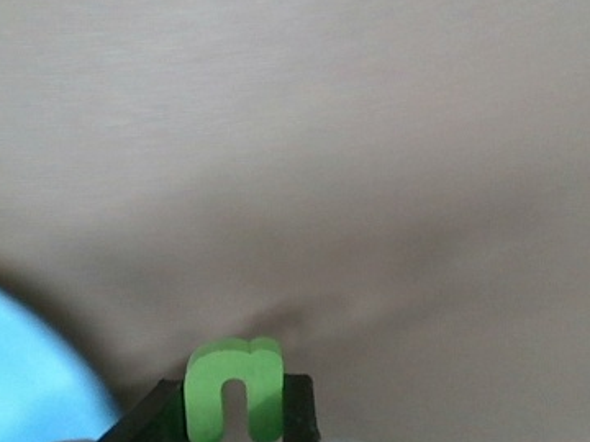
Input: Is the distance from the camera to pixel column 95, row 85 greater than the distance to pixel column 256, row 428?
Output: Yes.
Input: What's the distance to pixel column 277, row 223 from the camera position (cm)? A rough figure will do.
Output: 21 centimetres.
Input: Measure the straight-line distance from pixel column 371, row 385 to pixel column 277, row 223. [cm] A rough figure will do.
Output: 6 centimetres.
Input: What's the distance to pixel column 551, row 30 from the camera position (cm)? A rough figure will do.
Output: 21 centimetres.
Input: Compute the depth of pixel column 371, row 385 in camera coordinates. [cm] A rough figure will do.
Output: 22 centimetres.
